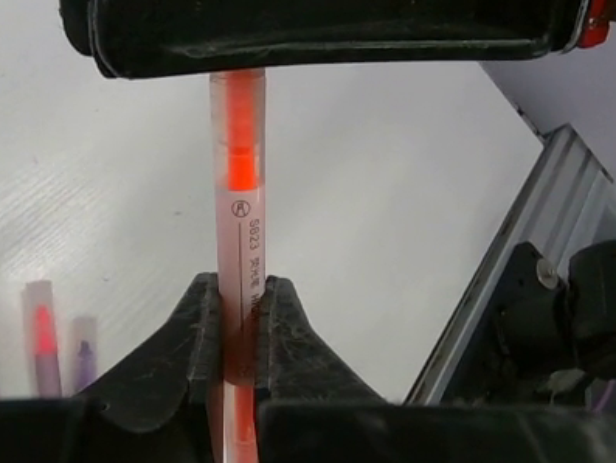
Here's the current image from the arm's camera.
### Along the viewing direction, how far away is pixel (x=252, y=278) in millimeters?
122 millimeters

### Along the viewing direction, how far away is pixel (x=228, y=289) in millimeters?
122 millimeters

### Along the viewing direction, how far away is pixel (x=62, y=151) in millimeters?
351 millimeters

